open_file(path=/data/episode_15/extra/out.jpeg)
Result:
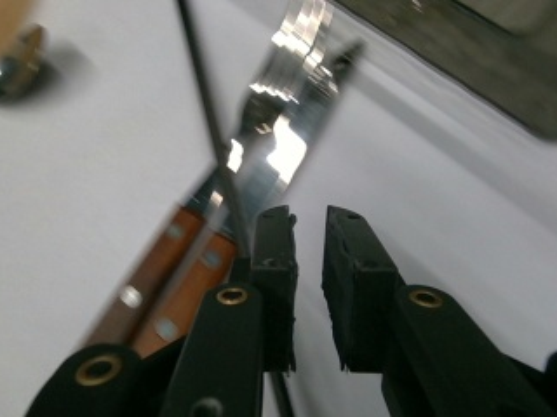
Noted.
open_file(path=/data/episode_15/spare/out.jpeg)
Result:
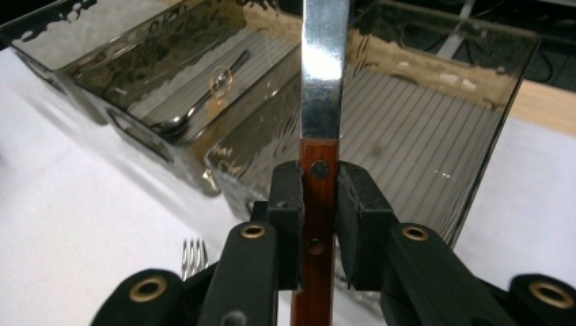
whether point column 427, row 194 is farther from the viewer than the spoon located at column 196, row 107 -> No.
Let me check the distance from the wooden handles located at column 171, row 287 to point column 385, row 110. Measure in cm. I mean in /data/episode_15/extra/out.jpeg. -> 11.1cm.
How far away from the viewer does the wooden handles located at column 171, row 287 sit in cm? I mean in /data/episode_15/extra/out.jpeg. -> 12.8cm.
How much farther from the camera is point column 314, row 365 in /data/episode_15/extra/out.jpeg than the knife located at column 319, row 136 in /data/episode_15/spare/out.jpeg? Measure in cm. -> 3.2cm.
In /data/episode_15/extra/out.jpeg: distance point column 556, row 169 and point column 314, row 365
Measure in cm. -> 11.5cm.
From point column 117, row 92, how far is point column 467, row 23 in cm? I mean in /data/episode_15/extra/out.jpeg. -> 14.9cm.
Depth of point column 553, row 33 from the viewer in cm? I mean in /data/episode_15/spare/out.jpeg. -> 130.8cm.
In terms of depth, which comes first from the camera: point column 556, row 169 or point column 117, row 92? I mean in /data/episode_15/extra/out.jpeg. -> Point column 556, row 169.
